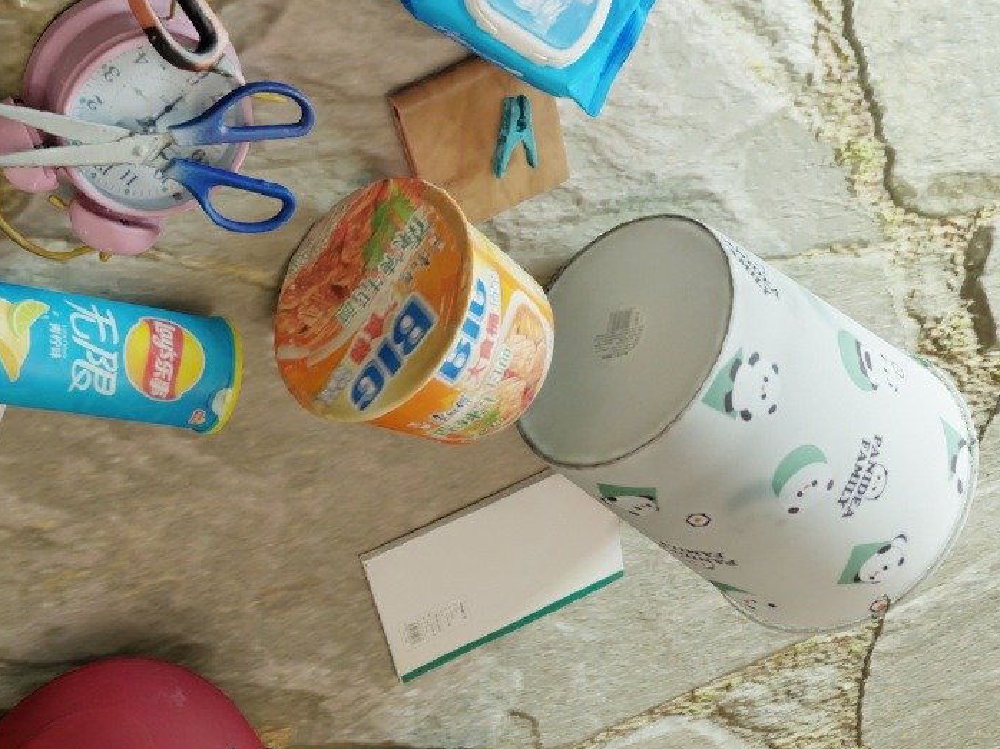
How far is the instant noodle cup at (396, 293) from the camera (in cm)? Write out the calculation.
Opposite edges: (275, 311), (552, 311)
Physical span: about 16.8 cm
Apparent span = 552 - 275 = 277 px
Focal length: about 1310 px
Depth = focal length * physical span / apparent span = 1310 * 16.8 / 277 = 79.5 cm
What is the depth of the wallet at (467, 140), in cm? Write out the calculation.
Opposite edges: (409, 169), (557, 103)
Physical span: about 10.0 cm
Apparent span = sqrt((557 - 409)^2 + (169 - 103)^2) = 162 px
Depth = focal length * physical span / apparent span = 1310 * 10.0 / 162 = 80.9 cm
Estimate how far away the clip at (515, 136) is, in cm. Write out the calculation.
Opposite edges: (521, 94), (530, 167)
Physical span: about 4.5 cm
Apparent span = sqrt((530 - 521)^2 + (167 - 94)^2) = 74 px
Depth = focal length * physical span / apparent span = 1310 * 4.5 / 74 = 79.7 cm
